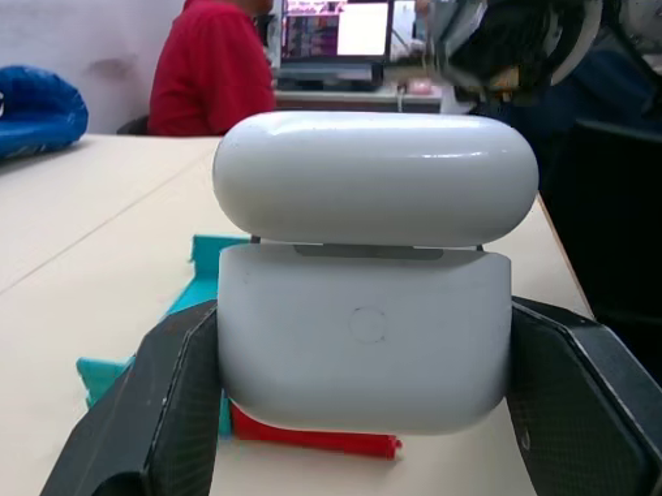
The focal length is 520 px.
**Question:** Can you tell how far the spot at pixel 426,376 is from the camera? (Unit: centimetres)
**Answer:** 8.2 cm

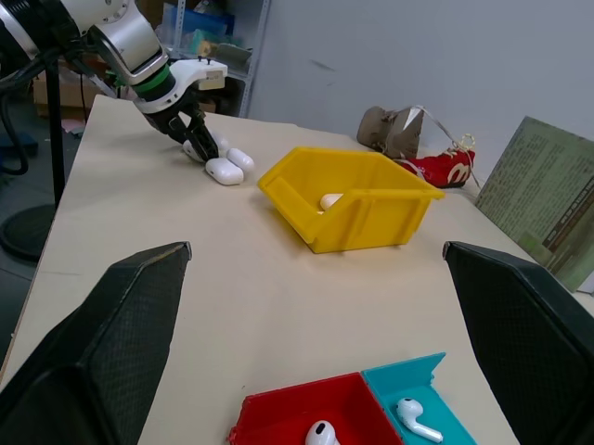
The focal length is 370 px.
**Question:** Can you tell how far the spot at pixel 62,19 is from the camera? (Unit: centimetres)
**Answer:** 33.3 cm

